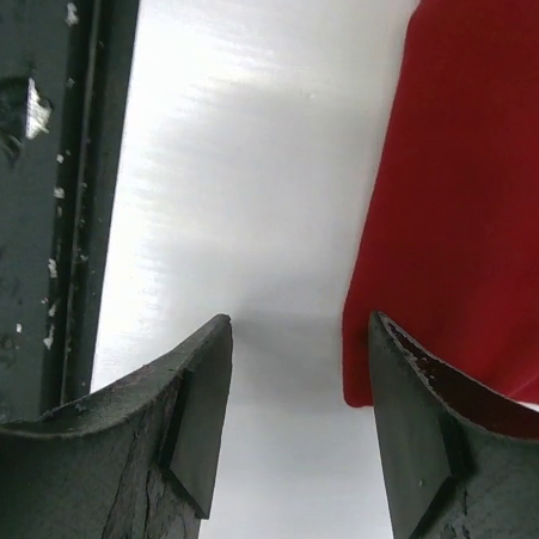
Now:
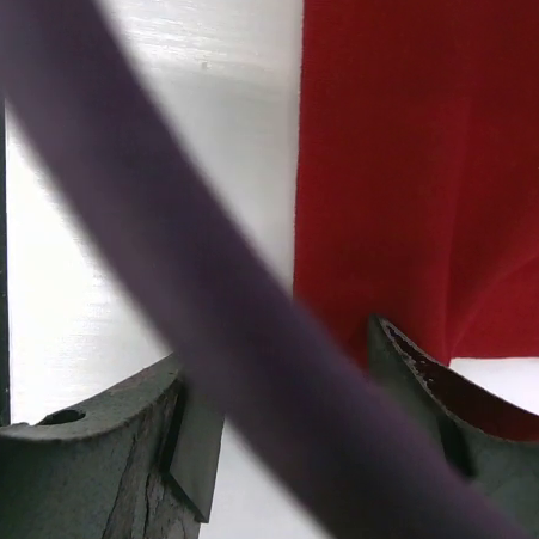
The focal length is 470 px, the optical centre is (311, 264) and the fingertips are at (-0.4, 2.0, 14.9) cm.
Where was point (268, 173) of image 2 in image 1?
[341, 202]
